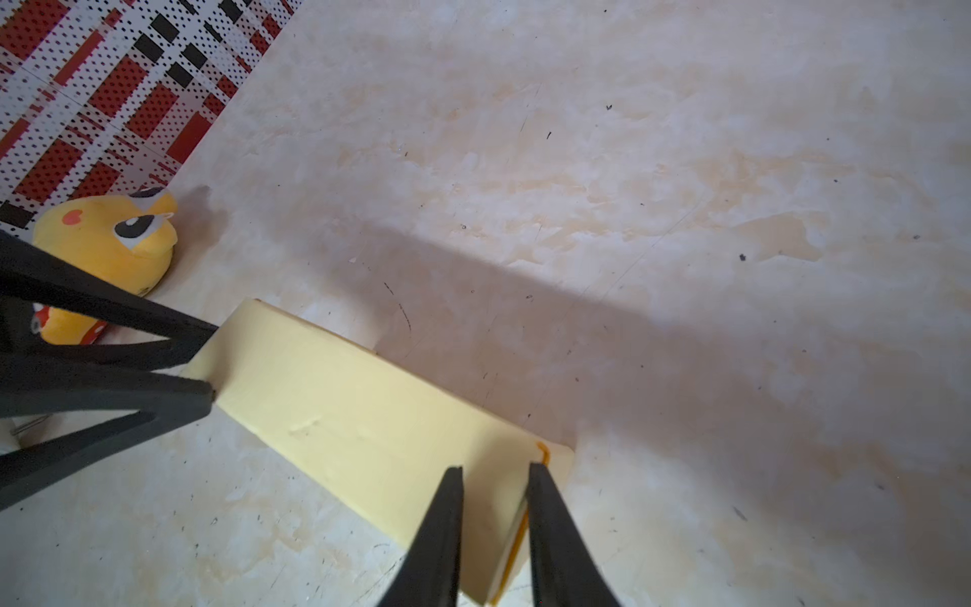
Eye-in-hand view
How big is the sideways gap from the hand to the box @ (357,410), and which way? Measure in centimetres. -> 4.7 cm to the left
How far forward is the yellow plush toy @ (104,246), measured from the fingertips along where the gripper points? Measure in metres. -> 0.212 m
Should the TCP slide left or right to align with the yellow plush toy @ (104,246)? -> Left
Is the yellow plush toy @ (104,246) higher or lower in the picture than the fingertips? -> Higher
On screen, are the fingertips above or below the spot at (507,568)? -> Above
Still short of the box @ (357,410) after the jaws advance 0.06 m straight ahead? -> Nope
